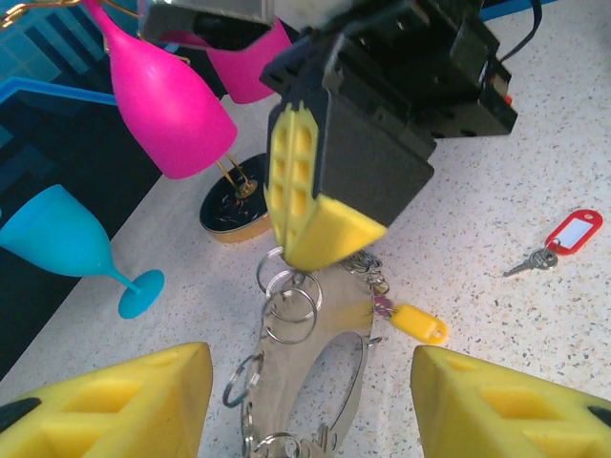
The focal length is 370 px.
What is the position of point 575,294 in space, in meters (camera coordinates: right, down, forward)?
(0.190, 0.046, 0.259)

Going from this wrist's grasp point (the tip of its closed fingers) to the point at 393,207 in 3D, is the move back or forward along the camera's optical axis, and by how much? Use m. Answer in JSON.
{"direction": "forward", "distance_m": 0.051}

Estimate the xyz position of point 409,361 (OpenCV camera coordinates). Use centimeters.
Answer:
(7.9, 10.1, 28.2)

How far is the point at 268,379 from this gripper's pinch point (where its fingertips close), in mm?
62

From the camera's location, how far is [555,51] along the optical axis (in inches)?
17.16

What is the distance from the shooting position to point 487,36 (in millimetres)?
121

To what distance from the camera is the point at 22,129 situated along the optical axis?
1.771 feet

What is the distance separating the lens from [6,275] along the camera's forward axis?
523mm

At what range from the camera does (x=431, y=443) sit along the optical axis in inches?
3.12

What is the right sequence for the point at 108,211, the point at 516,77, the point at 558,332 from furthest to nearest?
the point at 108,211, the point at 516,77, the point at 558,332

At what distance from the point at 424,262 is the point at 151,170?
573 mm

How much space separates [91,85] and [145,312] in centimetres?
41.2

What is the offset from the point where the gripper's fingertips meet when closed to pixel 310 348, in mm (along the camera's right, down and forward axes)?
(1, 21, 77)

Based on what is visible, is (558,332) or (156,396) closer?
(156,396)

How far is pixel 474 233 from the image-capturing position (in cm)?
32.8

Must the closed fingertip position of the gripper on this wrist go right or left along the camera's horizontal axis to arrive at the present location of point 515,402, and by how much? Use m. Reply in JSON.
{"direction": "right", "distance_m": 0.039}

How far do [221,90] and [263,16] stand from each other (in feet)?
2.608

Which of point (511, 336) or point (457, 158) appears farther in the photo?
point (457, 158)

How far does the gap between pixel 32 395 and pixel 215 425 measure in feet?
0.956

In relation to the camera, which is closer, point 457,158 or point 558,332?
point 558,332

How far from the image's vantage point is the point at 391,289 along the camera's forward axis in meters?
0.329

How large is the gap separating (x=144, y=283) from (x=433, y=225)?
379 millimetres

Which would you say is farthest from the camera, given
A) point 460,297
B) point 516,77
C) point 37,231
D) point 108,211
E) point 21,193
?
point 108,211

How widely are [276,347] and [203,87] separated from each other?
247mm

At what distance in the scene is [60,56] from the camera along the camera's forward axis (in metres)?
0.581

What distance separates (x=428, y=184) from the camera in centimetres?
39.0

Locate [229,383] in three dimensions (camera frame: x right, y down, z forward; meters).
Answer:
(-0.070, 0.143, 0.342)
